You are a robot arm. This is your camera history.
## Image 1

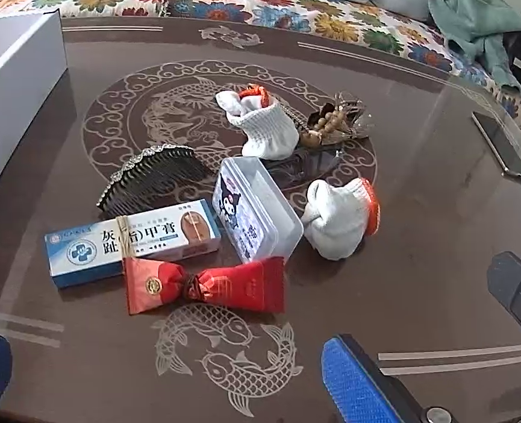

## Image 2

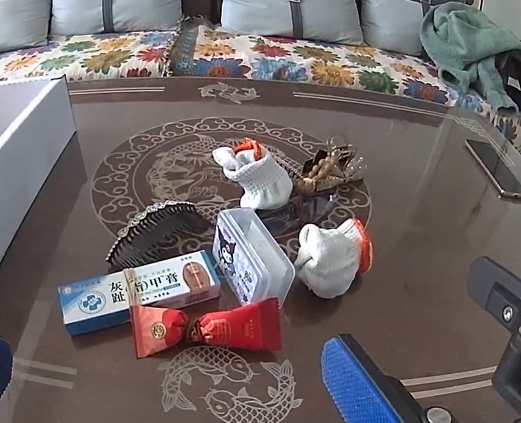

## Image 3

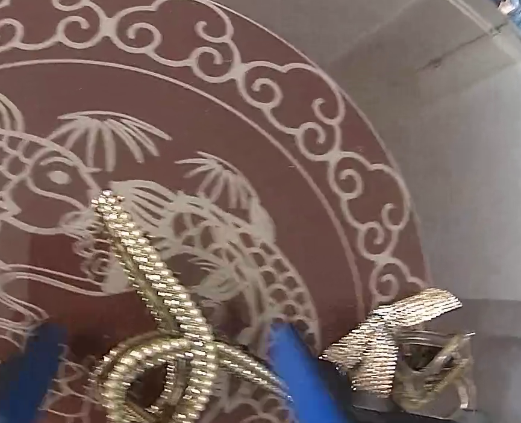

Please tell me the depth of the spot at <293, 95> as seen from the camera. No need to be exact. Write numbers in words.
Seventeen centimetres
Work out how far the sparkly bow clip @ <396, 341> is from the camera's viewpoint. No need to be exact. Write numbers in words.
Fourteen centimetres
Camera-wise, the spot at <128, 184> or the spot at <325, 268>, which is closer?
The spot at <128, 184>
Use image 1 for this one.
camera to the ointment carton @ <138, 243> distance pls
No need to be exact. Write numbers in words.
Twenty-eight centimetres
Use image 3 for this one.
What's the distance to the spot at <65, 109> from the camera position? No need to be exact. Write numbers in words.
Twelve centimetres
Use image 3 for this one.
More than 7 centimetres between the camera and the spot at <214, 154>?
Yes
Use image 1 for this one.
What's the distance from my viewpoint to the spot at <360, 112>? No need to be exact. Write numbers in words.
Forty-five centimetres
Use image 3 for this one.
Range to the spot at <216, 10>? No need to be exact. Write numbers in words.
Sixteen centimetres
